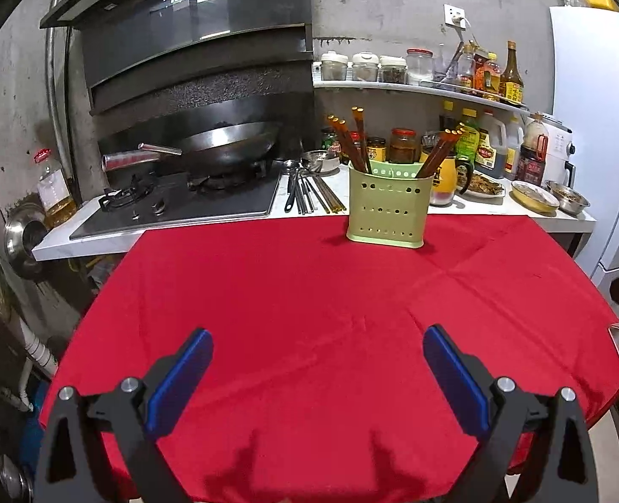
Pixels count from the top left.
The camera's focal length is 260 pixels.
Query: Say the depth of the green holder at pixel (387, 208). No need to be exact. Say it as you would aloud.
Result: forty-one centimetres
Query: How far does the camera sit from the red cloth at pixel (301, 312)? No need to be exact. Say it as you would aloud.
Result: thirty-four centimetres
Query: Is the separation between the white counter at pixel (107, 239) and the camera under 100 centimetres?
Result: yes
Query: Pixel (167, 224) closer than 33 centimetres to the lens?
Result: no
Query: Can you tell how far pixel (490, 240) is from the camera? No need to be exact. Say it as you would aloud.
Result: forty-four centimetres
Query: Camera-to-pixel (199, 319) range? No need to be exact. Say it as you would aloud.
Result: thirty-three centimetres
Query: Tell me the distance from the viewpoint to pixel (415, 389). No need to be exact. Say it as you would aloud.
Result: twenty-three centimetres
